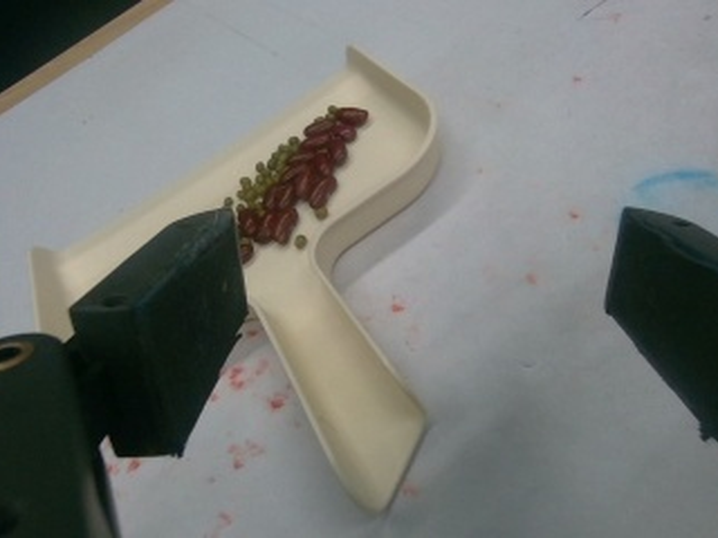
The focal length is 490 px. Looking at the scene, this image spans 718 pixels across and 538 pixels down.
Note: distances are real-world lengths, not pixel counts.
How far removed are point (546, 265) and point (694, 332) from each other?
0.272 feet

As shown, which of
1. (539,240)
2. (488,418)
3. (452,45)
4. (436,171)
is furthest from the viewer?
(452,45)

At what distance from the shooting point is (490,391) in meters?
0.14

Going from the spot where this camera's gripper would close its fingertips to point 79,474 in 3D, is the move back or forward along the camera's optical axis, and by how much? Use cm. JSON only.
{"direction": "back", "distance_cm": 5.5}

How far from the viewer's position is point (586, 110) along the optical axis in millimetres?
186

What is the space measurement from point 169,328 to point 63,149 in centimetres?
28.4

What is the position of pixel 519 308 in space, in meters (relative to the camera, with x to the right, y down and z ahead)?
(0.052, 0.013, 0.152)

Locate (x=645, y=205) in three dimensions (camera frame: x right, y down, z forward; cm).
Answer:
(9.6, -2.2, 15.5)

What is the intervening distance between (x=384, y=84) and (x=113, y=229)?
0.477 ft

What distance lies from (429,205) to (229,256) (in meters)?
0.10

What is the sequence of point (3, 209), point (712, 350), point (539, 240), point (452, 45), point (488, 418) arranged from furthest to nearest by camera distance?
1. point (3, 209)
2. point (452, 45)
3. point (539, 240)
4. point (488, 418)
5. point (712, 350)

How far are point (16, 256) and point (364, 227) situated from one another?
0.19 meters

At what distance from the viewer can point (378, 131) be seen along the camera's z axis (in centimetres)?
22.0

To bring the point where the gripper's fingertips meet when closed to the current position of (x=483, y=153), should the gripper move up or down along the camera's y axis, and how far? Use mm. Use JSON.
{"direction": "up", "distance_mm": 42}

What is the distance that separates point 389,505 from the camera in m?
0.13

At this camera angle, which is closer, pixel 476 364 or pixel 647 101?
pixel 476 364

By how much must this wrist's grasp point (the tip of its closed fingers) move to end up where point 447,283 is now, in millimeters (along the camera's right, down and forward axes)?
(16, 10, 59)

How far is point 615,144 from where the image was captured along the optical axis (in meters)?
0.17

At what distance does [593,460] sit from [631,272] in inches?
2.32

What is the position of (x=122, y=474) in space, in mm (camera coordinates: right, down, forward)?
(-80, 70, 172)

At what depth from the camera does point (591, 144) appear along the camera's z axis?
17.6cm

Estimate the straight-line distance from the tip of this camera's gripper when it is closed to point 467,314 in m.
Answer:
0.06

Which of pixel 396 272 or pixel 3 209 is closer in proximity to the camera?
pixel 396 272

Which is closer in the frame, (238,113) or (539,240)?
(539,240)

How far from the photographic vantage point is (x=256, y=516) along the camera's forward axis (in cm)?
14.6

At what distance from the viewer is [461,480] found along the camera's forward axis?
13.1 centimetres

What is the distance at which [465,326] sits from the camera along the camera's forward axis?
15.5 cm
